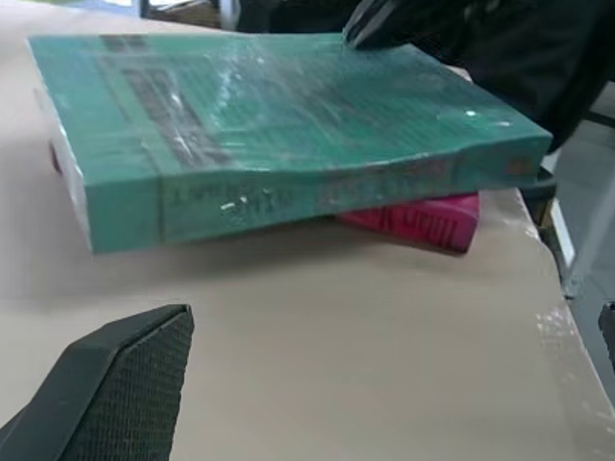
(1) Please tell me the depth of point x=174, y=390 as seen from the camera. Tell me briefly.
Solution: About 3.7 inches from the camera.
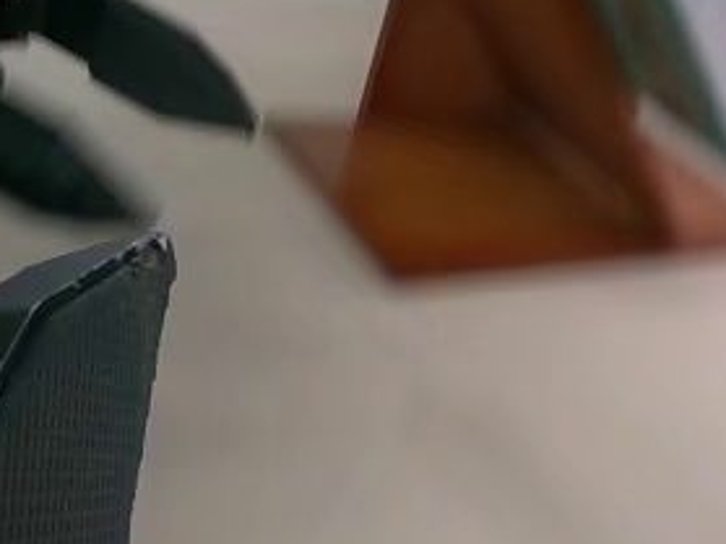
(2) Please tell me the depth of point x=352, y=206 as seen from the camera. Tell me briefly.
Solution: About 18.8 inches from the camera.
